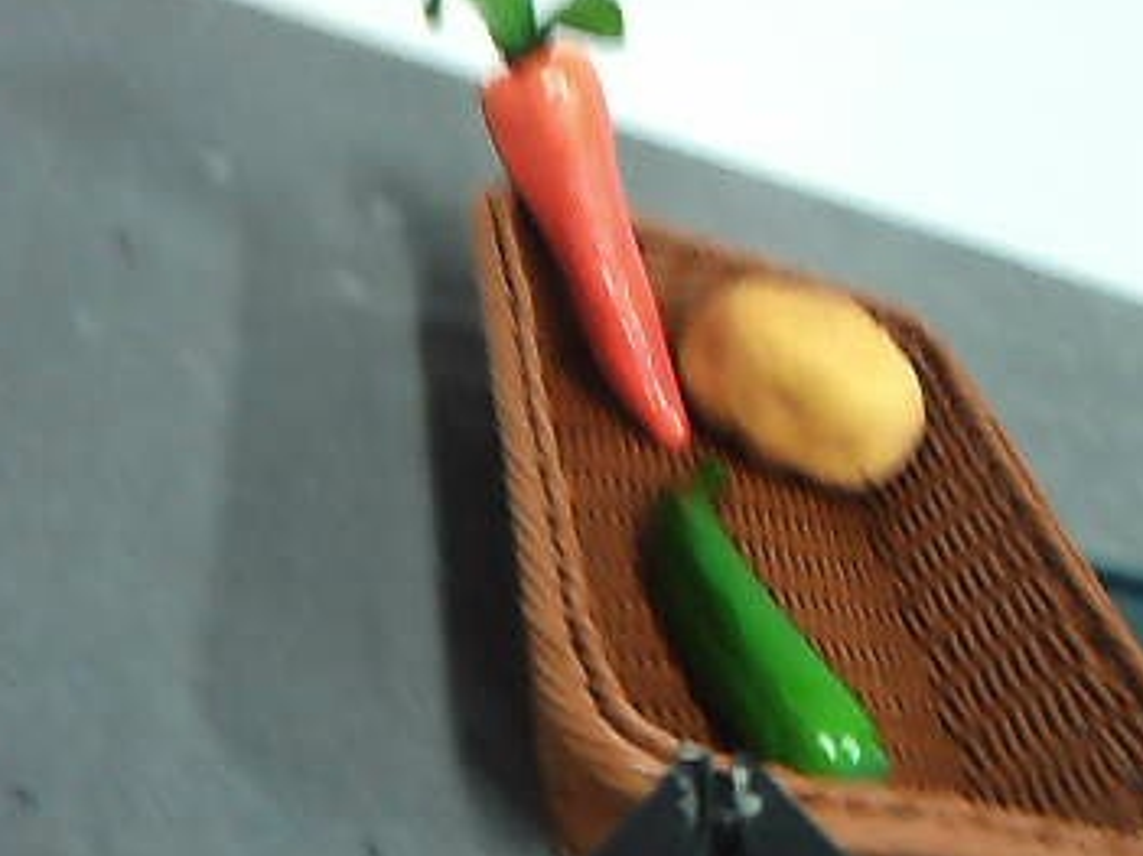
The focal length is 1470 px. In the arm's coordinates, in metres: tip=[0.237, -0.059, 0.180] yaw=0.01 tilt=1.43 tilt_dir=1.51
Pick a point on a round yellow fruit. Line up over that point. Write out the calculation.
Round yellow fruit: pixel (799, 375)
Where the gripper would land: below the image
Error right in the image ≈ 0.076 m
Error up in the image ≈ 0.355 m
Image right, in the arm's axes = (cos(yaw), sin(yaw)) = (cos(0.01), sin(0.01)) = (1.000, 0.010)
Image up, in the arm's axes = (-sin(yaw), cos(yaw)) = (-0.010, 1.000)
Move = error right × image right + error up × image up = 0.076 × (1.000, 0.010) + 0.355 × (-0.010, 1.000) = (0.072, 0.356) m
Goal = tip + move = (0.237, -0.059) + (0.072, 0.356) = (0.309, 0.297) m
Length of the move = √(0.072² + 0.356²) = 0.363 m
Lined up already (within 0.02 m)? 0.363 ≥ 0.02, so no
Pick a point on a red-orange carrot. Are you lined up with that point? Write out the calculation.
Red-orange carrot: pixel (578, 229)
Where the gripper would land: below the image
Error right in the image ≈ -0.011 m
Error up in the image ≈ 0.370 m
Image right, in the arm's axes = (cos(yaw), sin(yaw)) = (cos(0.01), sin(0.01)) = (1.000, 0.010)
Image up, in the arm's axes = (-sin(yaw), cos(yaw)) = (-0.010, 1.000)
Move = error right × image right + error up × image up = -0.011 × (1.000, 0.010) + 0.370 × (-0.010, 1.000) = (-0.015, 0.370) m
Goal = tip + move = (0.237, -0.059) + (-0.015, 0.370) = (0.222, 0.311) m
Length of the move = √((-0.015)² + 0.370²) = 0.370 m
Lined up (within 0.02 m)? 0.370 ≥ 0.02, so no
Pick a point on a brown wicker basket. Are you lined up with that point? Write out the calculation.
Brown wicker basket: pixel (1082, 773)
Where the gripper would land: below the image
Error right in the image ≈ 0.168 m
Error up in the image ≈ 0.220 m
Image right, in the arm's axes = (cos(yaw), sin(yaw)) = (cos(0.01), sin(0.01)) = (1.000, 0.010)
Image up, in the arm's axes = (-sin(yaw), cos(yaw)) = (-0.010, 1.000)
Move = error right × image right + error up × image up = 0.168 × (1.000, 0.010) + 0.220 × (-0.010, 1.000) = (0.166, 0.222) m
Goal = tip + move = (0.237, -0.059) + (0.166, 0.222) = (0.403, 0.163) m
Length of the move = √(0.166² + 0.222²) = 0.277 m
Lined up (within 0.02 m)? 0.277 ≥ 0.02, so no
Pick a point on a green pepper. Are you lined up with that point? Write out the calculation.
Green pepper: pixel (753, 646)
Where the gripper would land: below the image
Error right in the image ≈ 0.065 m
Error up in the image ≈ 0.219 m
Image right, in the arm's axes = (cos(yaw), sin(yaw)) = (cos(0.01), sin(0.01)) = (1.000, 0.010)
Image up, in the arm's axes = (-sin(yaw), cos(yaw)) = (-0.010, 1.000)
Move = error right × image right + error up × image up = 0.065 × (1.000, 0.010) + 0.219 × (-0.010, 1.000) = (0.063, 0.220) m
Goal = tip + move = (0.237, -0.059) + (0.063, 0.220) = (0.300, 0.161) m
Length of the move = √(0.063² + 0.220²) = 0.229 m
Lined up (within 0.02 m)? 0.229 ≥ 0.02, so no
